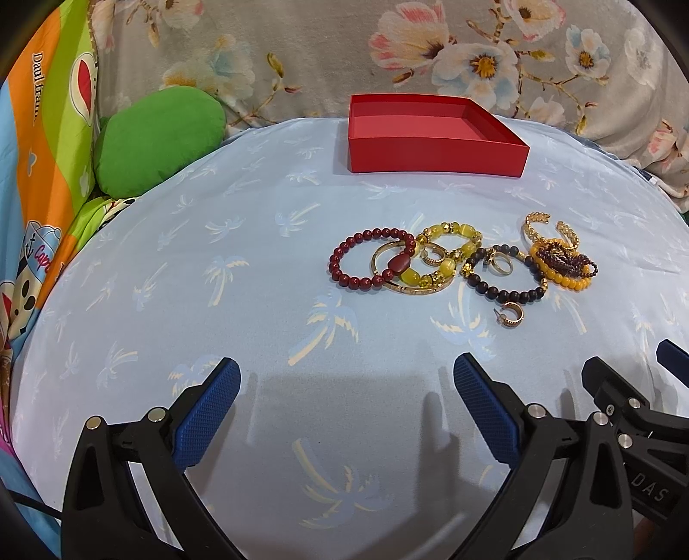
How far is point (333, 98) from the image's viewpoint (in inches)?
20.49

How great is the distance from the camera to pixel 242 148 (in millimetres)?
431

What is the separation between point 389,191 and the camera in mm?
256

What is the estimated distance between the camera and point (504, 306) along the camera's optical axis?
15.1cm

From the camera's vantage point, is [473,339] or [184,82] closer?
[473,339]

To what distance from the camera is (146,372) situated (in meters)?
0.137

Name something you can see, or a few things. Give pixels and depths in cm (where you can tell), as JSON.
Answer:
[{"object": "dark red bead bracelet", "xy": [345, 269]}, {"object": "floral blanket", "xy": [474, 55]}, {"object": "green pillow", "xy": [159, 133], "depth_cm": 38.7}, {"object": "colourful cartoon cloth", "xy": [43, 172]}, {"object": "yellow bead bracelet", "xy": [451, 234]}, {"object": "gold hoop earring", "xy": [512, 314]}]

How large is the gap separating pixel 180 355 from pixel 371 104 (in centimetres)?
50.7

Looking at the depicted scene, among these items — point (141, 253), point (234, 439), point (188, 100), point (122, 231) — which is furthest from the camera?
point (188, 100)

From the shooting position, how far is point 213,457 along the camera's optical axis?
103 millimetres

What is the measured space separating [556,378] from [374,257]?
15.1cm

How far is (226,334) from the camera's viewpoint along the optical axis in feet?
0.518

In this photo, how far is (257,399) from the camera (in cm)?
12.7

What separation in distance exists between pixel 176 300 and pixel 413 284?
18.3 cm

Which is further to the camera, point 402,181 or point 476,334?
point 402,181

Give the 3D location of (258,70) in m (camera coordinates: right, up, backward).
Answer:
(-0.201, 0.488, -0.449)

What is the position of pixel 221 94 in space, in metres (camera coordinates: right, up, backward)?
(-0.317, 0.477, -0.503)

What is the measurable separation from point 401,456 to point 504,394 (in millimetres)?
59
